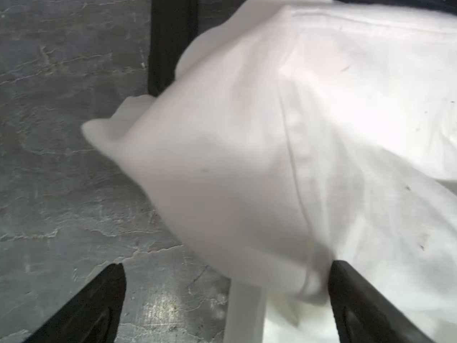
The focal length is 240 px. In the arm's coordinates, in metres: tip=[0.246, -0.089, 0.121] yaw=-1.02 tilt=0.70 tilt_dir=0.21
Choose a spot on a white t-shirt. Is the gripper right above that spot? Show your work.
White t-shirt: at (294, 143)
Going straight down, the gripper lands at: (190, 233)
Error right in the picture ≈ 0.025 m
Error up in the picture ≈ 0.049 m
Picture right, in the arm's axes = (cos(yaw), sin(yaw)) = (cos(-1.02), sin(-1.02)) = (0.523, -0.852)
Picture up, in the arm's axes = (-sin(yaw), cos(yaw)) = (0.852, 0.523)
Move = error right · picture right + error up · picture up = 0.025 · (0.523, -0.852) + 0.049 · (0.852, 0.523) = (0.055, 0.004) m
Goal = tip + move = (0.246, -0.089) + (0.055, 0.004) = (0.301, -0.085) m
Length of the move = √(0.055² + 0.004²) = 0.055 m
Lined up (within 0.02 m)? 0.055 ≥ 0.02, so no
